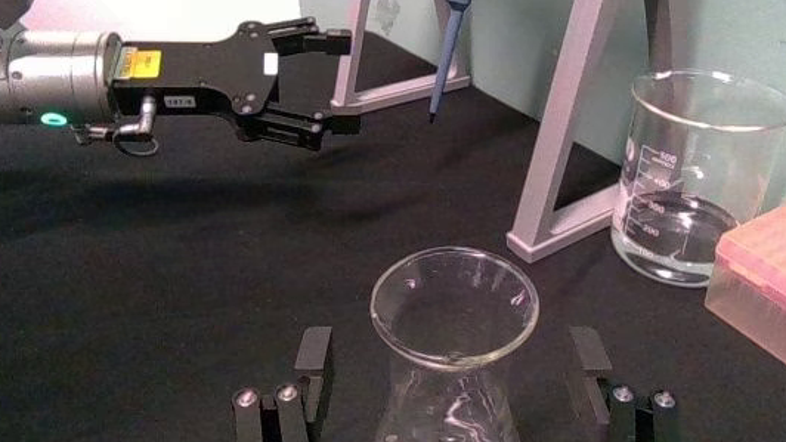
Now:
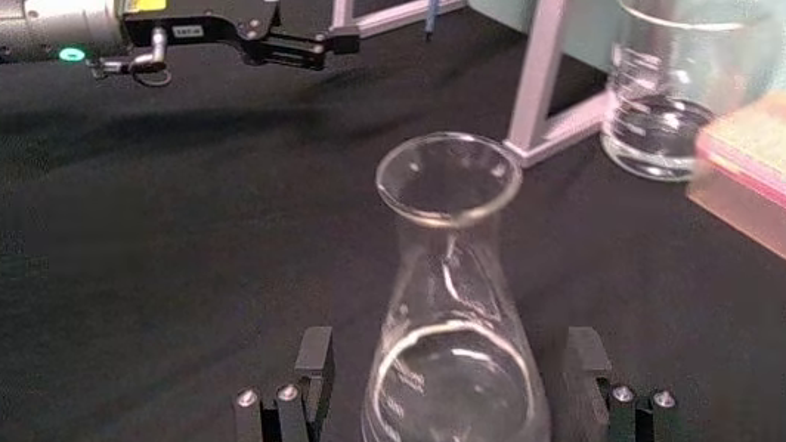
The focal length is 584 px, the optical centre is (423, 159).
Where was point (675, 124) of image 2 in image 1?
[689, 224]
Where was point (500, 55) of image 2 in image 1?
[505, 139]
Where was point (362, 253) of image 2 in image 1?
[349, 353]
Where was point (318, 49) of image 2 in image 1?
[315, 128]
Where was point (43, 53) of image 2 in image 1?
[23, 117]
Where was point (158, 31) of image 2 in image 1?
[148, 100]
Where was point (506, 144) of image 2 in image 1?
[510, 237]
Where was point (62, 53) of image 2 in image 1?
[44, 118]
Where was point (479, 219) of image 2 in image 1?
[486, 362]
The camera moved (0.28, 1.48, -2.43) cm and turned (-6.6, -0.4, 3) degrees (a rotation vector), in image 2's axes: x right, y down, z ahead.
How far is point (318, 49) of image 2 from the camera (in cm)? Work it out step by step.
Same point in image 1: (315, 128)
Lens distortion: small
Corrected for the turn = (315, 128) rotated by (6.6, 0.4, -3) degrees = (315, 66)
Disparity in y = 66 − 49 = 17 px
Pixels from centre = 66 − 159 = -93 px
Depth = (focal length × move down − pixels from centre × move ahead) ÷ disparity = (584 × 1.48 − (-93) × (-2.43)) ÷ 17 = (864.32 − 225.99) ÷ 17 = 638.33 ÷ 17 = 37.5 cm
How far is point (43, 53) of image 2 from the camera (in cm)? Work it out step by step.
Same point in image 1: (23, 117)
Lens distortion: small
Corrected for the turn = (23, 117) rotated by (6.6, 0.4, -3) degrees = (20, 70)
Disparity in x = 20 − 43 = -23 px
Pixels from centre = 20 − 423 = -403 px
Depth = (focal length × move right − pixels from centre × move ahead) ÷ disparity = (584 × 0.28 − (-403) × (-2.43)) ÷ (-23) = (163.52 − 979.29) ÷ (-23) = -815.77 ÷ (-23) = 35.5 cm
